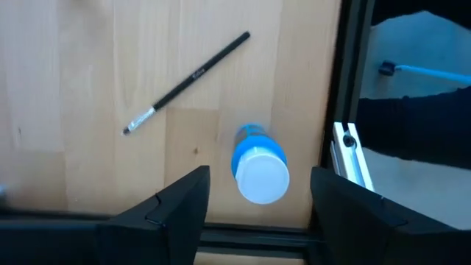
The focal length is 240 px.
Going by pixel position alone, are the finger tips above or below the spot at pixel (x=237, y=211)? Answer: Above.
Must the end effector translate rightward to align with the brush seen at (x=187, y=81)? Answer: No.
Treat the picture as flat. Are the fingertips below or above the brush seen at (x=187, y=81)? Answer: Below.
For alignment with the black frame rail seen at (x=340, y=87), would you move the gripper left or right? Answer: Right.
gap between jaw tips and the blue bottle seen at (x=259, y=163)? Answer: Around 0.011 m.
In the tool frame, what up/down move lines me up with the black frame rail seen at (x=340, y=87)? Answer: Up 0.023 m.
